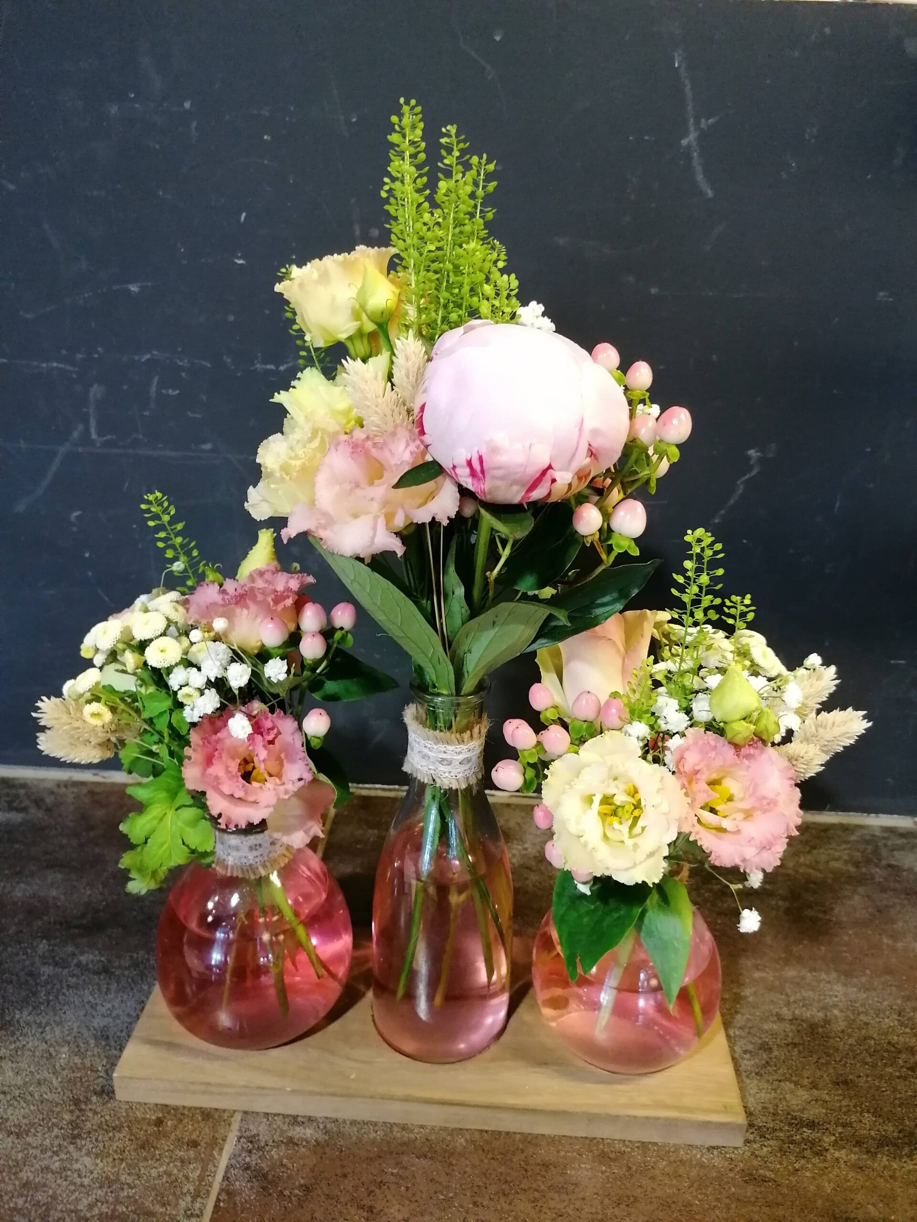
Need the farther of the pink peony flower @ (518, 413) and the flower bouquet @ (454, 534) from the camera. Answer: The flower bouquet.
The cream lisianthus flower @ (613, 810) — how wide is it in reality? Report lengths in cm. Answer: 6.6 cm.
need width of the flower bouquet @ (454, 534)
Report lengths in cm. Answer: 16.8 cm.
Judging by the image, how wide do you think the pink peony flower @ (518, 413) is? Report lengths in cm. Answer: 8.1 cm.
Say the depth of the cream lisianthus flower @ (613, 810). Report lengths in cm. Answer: 55.6 cm.
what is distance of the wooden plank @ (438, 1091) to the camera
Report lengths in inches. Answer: 25.0 in.
